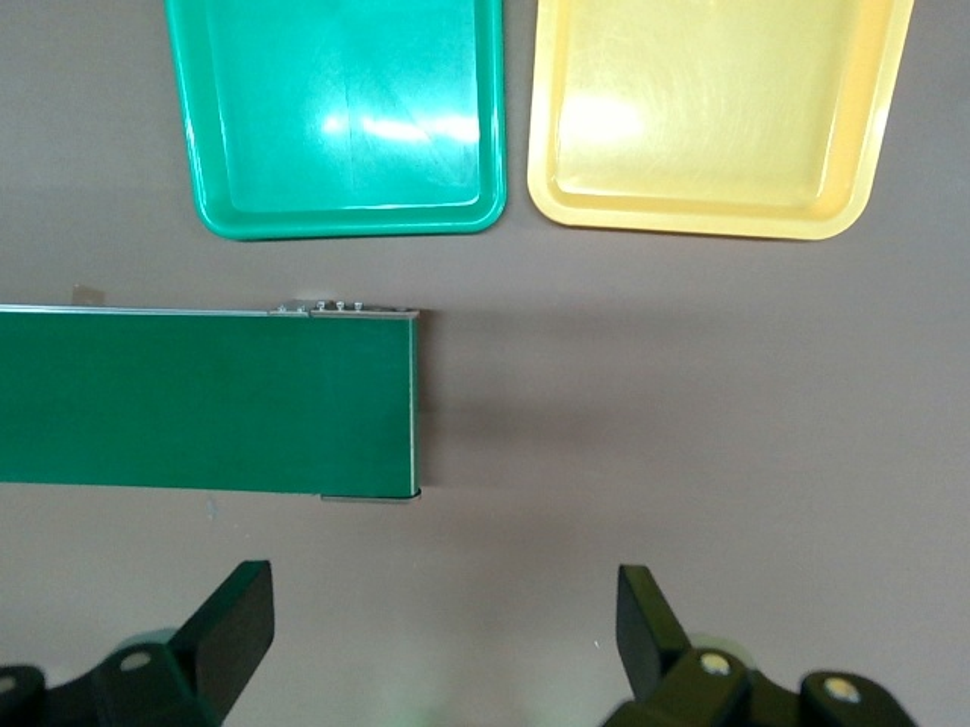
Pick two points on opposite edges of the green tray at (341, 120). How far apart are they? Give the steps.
Physical span ≈ 25.2 cm
Edges: (184, 120), (504, 113)
Apparent span = √((504 - 184)² + (120 - 113)²) = 320 px
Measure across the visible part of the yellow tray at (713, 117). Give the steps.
Physical span ≈ 26.4 cm
Edges: (532, 119), (885, 119)
Apparent span = 885 - 532 = 353 px
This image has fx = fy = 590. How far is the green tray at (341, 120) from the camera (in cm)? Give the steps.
Distance = focal length · physical span / apparent span = 590 · 25.2 / 320 = 46.5 cm
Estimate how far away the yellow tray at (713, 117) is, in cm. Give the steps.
Distance = focal length · physical span / apparent span = 590 · 26.4 / 353 = 44.1 cm
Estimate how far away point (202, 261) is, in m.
0.51
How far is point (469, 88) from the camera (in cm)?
46.4
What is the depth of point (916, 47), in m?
0.44
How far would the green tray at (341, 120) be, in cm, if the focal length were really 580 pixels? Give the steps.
Distance = focal length · physical span / apparent span = 580 · 25.2 / 320 = 45.7 cm
